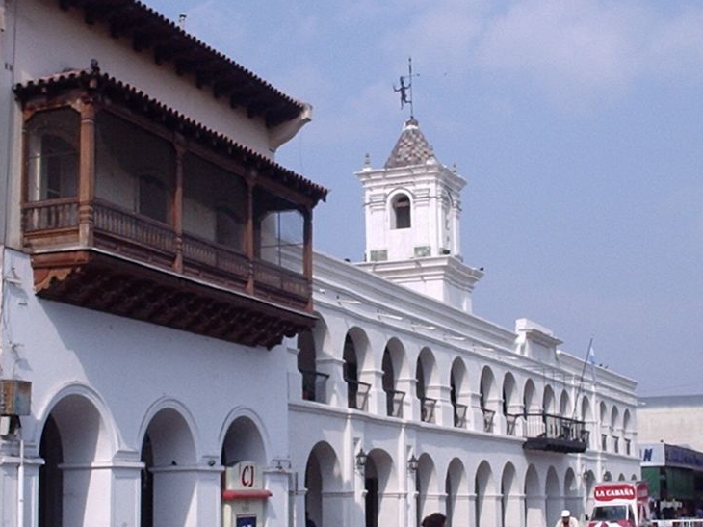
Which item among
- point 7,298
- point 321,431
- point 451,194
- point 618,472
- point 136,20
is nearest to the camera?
point 7,298

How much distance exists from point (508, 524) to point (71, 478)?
26830 mm

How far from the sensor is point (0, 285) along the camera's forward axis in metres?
20.2

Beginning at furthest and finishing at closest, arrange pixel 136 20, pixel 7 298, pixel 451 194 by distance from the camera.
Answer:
pixel 451 194, pixel 136 20, pixel 7 298

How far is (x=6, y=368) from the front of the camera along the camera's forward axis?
65.8 feet

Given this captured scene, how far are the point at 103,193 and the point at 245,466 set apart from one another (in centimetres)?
690

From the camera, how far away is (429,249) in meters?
48.4

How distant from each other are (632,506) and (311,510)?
2093 centimetres

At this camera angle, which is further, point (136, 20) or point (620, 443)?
point (620, 443)

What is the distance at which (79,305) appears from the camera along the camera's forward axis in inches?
861

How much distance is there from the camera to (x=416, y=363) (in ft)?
128

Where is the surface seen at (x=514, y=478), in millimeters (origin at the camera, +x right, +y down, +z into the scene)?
(5981, 7869, 47007)

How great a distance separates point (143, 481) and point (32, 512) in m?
6.74

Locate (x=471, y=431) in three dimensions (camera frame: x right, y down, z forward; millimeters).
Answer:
(3930, 5492, 42067)

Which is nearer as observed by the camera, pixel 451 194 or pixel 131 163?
pixel 131 163

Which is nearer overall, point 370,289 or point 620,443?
point 370,289

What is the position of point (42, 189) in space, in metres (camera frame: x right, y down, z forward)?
(-5.24, -1.26, 21.86)

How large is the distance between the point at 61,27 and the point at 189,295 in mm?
5246

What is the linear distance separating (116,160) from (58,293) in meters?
3.64

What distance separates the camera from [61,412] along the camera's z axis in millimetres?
22433

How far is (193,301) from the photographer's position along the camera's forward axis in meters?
23.8

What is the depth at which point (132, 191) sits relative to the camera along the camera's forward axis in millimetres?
24166

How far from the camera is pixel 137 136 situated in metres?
24.0
